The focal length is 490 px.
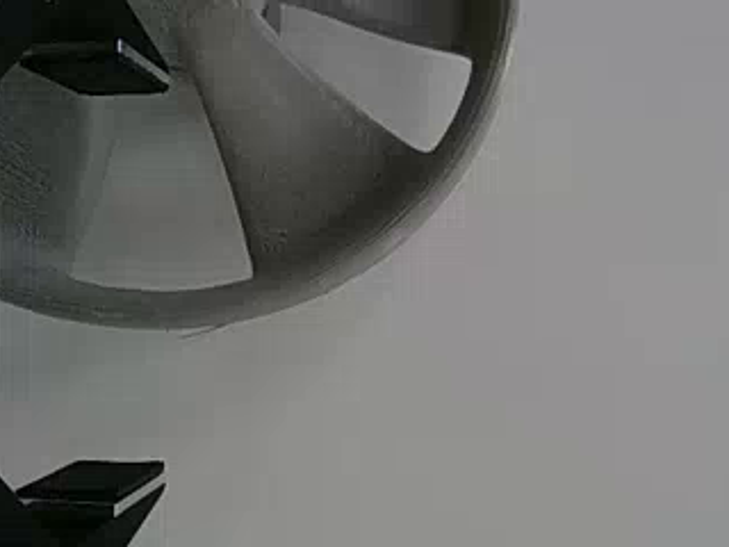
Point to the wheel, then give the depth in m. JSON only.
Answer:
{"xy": [299, 194], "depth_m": 0.155}

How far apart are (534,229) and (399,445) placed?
146 millimetres

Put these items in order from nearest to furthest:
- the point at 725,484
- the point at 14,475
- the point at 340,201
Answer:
the point at 340,201 → the point at 725,484 → the point at 14,475

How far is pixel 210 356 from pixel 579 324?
213 millimetres

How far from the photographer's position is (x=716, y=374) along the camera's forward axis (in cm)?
26.4

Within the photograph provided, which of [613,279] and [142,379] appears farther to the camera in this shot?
[142,379]

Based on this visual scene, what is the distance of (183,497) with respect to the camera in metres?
0.291

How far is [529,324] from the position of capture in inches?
10.81

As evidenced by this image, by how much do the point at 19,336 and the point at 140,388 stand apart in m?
0.077

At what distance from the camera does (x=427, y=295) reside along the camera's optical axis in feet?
0.919

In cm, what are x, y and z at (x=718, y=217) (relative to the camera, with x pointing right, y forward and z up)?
(20.4, 26.4, 3.2)

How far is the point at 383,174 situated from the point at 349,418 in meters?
0.178

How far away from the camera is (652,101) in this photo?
26.8 cm

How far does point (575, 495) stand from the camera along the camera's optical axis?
0.271 meters

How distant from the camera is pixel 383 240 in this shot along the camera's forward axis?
0.430 feet

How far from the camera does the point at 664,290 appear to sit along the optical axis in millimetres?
267

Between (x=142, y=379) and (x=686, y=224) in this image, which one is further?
(x=142, y=379)

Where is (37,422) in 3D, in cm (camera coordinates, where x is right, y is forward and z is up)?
(-18.9, 30.0, -8.7)
